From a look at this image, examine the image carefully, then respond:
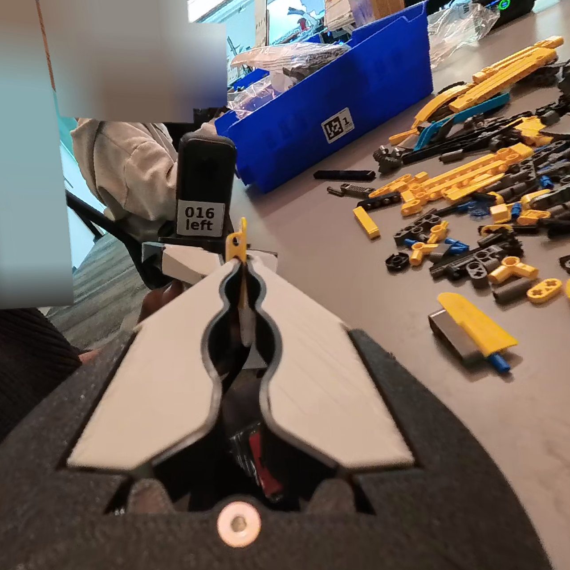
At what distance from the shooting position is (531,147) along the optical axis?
30.4 centimetres

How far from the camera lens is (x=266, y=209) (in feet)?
1.53

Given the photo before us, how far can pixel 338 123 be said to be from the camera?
500 millimetres

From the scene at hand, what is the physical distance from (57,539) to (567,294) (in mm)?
213

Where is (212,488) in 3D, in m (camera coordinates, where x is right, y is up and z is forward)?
(-0.043, -0.117, 0.198)

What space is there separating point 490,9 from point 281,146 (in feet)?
1.36

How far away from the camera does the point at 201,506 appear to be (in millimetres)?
198

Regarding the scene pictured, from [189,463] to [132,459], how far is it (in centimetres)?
1.0

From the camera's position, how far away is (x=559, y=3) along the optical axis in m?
0.57

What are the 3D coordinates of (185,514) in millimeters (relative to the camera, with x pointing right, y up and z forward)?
(-15, -34, 50)

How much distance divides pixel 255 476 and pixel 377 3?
3.027ft

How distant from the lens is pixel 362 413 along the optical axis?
75mm

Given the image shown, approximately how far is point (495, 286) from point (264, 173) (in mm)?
363

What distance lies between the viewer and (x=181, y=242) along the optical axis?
257mm

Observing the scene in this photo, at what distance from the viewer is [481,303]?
0.665 ft

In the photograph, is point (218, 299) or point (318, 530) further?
point (218, 299)

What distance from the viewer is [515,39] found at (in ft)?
1.75

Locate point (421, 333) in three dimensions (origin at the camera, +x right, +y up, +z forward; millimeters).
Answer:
(73, -27, 204)

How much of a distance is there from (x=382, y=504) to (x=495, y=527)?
1.7 cm
